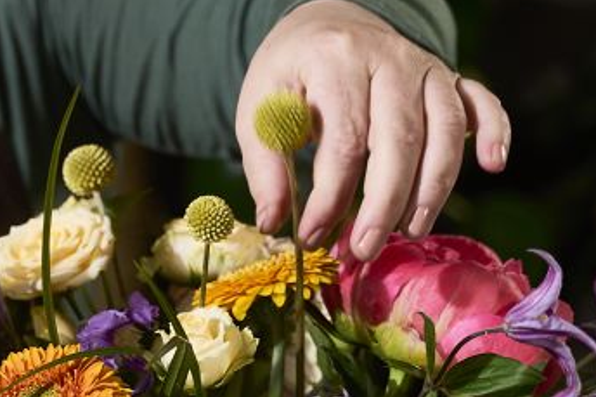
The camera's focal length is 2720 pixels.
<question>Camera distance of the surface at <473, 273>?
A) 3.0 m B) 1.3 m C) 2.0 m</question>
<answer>B</answer>
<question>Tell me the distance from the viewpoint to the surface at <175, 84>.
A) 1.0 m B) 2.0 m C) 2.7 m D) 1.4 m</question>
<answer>B</answer>
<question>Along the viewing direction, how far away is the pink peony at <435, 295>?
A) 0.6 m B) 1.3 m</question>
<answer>B</answer>
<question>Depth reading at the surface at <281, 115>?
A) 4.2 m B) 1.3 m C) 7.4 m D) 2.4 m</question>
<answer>B</answer>
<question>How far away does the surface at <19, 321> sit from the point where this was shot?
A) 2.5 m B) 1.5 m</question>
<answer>B</answer>
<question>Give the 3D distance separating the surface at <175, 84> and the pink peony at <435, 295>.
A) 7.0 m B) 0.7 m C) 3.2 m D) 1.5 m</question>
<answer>B</answer>
